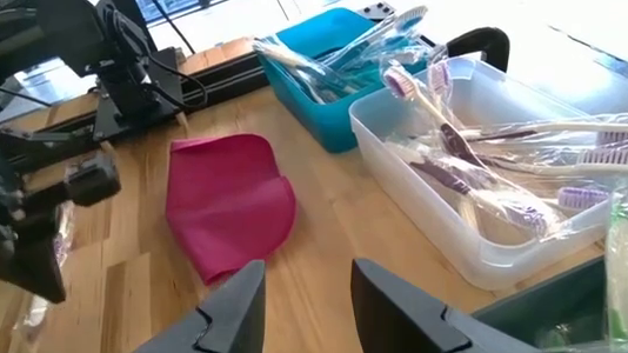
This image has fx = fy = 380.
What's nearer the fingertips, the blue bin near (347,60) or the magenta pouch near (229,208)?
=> The magenta pouch.
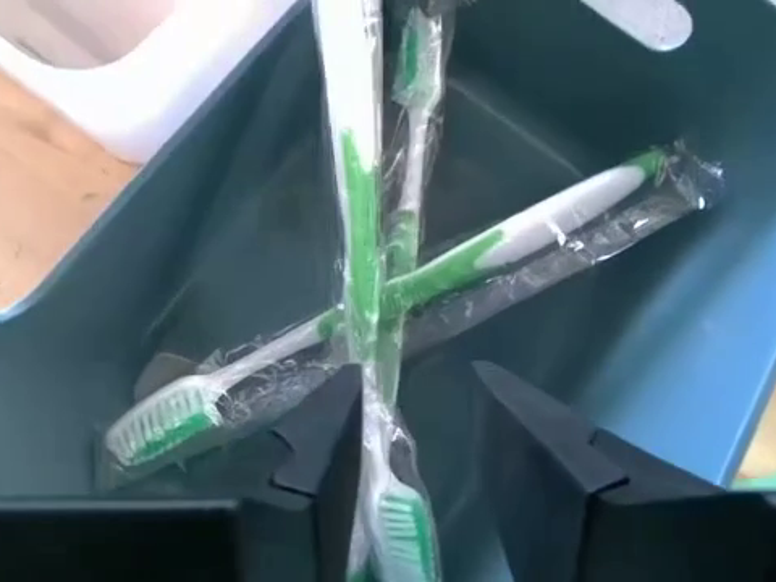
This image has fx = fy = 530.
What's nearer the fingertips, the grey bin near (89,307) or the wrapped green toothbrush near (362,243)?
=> The wrapped green toothbrush.
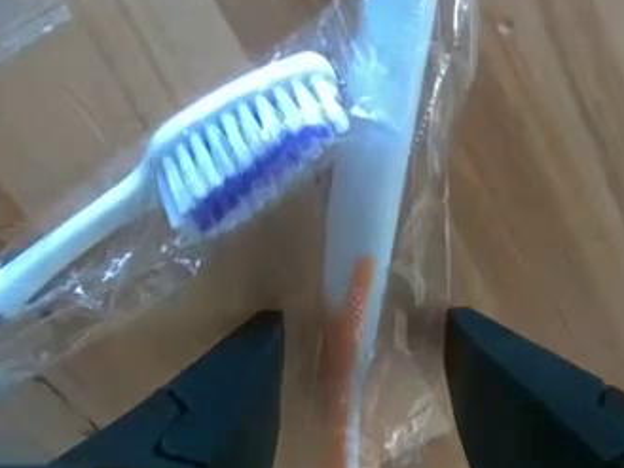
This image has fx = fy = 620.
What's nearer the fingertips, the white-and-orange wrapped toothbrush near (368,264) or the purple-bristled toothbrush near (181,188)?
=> The white-and-orange wrapped toothbrush.
